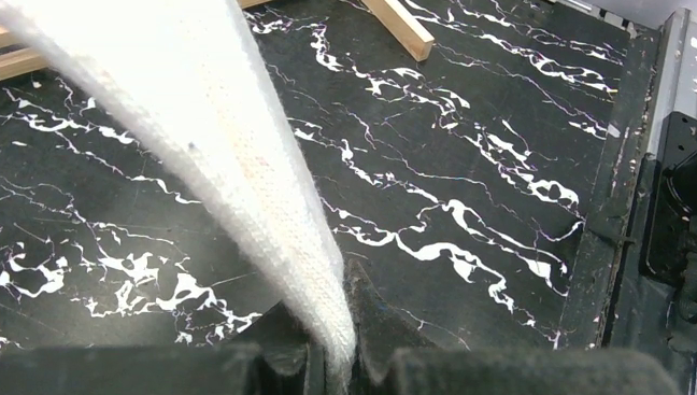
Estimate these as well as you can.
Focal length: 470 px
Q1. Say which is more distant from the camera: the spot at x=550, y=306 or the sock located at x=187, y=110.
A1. spot at x=550, y=306

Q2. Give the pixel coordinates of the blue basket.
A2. not found

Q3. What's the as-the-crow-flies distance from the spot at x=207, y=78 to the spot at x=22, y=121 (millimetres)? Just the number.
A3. 365

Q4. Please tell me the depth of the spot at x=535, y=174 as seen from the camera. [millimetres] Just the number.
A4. 402

